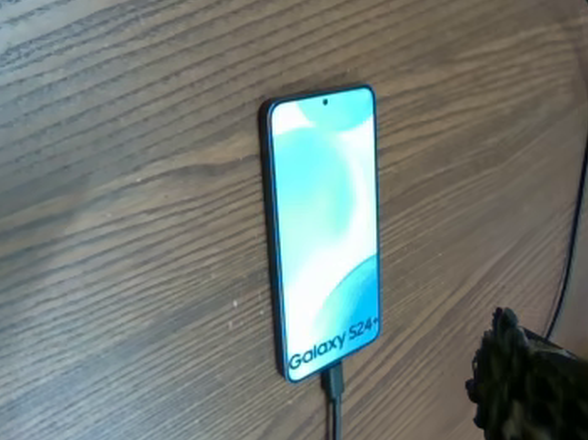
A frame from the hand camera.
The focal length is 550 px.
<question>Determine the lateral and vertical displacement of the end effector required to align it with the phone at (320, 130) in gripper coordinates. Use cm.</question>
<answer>Shift 4.7 centimetres to the right and 4.1 centimetres down.</answer>
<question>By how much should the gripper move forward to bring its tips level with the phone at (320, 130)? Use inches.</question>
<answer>7.5 inches ahead.</answer>
